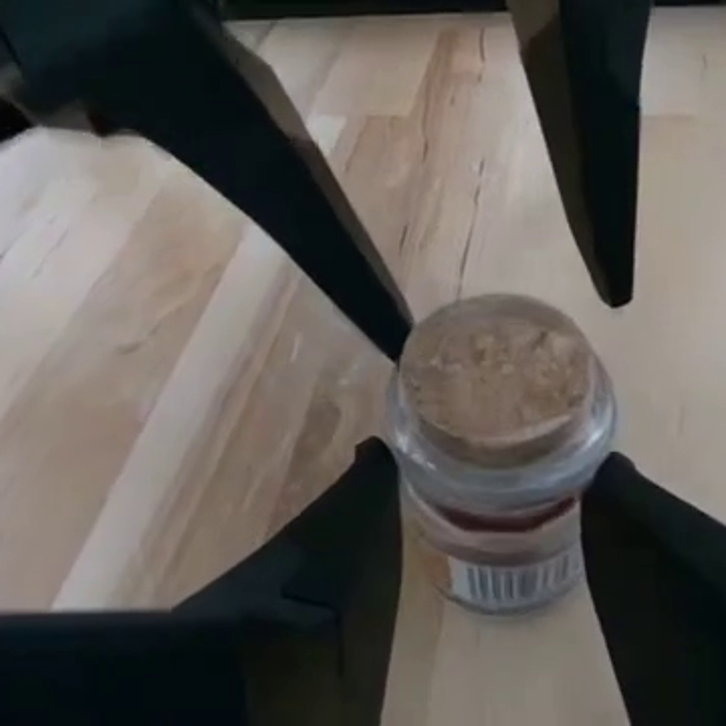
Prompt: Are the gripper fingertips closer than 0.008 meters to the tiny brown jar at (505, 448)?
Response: No

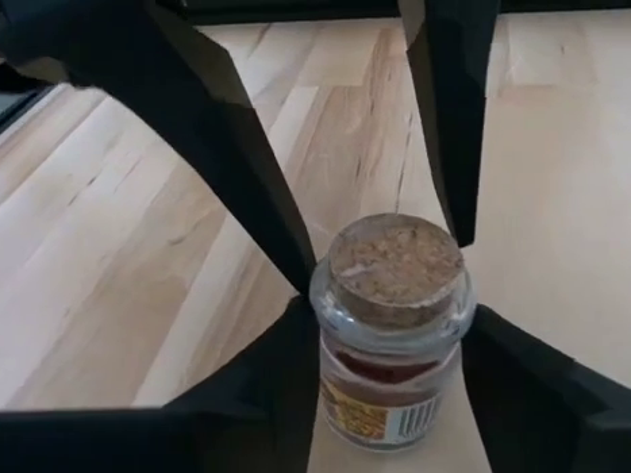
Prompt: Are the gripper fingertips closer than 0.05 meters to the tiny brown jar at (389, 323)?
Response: Yes

